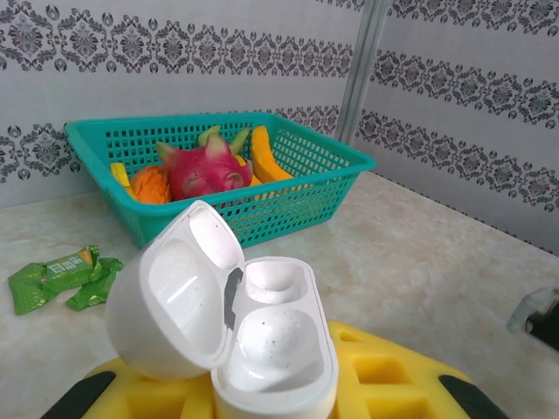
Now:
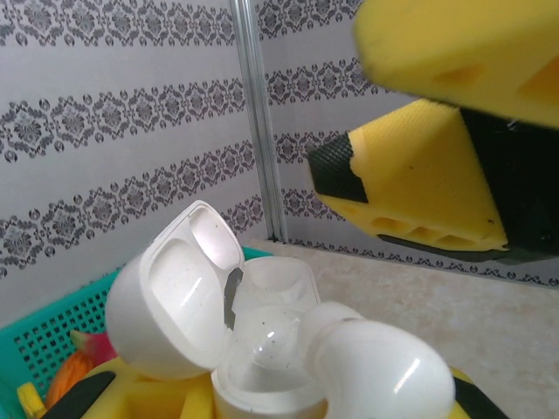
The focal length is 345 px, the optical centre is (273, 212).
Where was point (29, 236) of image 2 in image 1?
[142, 44]
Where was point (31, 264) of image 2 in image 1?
[136, 72]
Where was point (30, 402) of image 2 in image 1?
[119, 177]
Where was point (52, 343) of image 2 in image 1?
[132, 153]
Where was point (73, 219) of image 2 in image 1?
[181, 46]
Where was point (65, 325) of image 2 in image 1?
[147, 140]
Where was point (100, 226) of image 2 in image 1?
[200, 65]
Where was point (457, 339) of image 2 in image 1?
[500, 281]
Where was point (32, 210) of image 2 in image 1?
[152, 19]
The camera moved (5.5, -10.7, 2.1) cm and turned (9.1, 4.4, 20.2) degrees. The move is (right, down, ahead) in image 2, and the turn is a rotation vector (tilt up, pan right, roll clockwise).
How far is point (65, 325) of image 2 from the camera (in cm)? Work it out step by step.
Match in image 1: (147, 140)
Lens distortion: small
With the camera's turn undone = (147, 140) rotated by (-9.1, -4.4, -20.2) degrees = (110, 247)
Disparity in y = 247 − 325 = -78 px
Pixels from centre = 247 − 212 = 35 px
Depth = (focal length × move down − pixels from centre × move ahead) ÷ disparity = (345 × (-10.7) − 35 × 2.1) ÷ (-78) = (-3691.5 − 73.5) ÷ (-78) = -3765 ÷ (-78) = 48.3 cm
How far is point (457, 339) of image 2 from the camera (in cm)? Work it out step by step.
Match in image 1: (500, 281)
Lens distortion: small
With the camera's turn undone = (500, 281) rotated by (-9.1, -4.4, -20.2) degrees = (488, 256)
Disparity in y = 256 − 339 = -83 px
Pixels from centre = 256 − 212 = 44 px
Depth = (focal length × move down − pixels from centre × move ahead) ÷ disparity = (345 × (-10.7) − 44 × 2.1) ÷ (-83) = (-3691.5 − 92.4) ÷ (-83) = -3783.9 ÷ (-83) = 45.6 cm
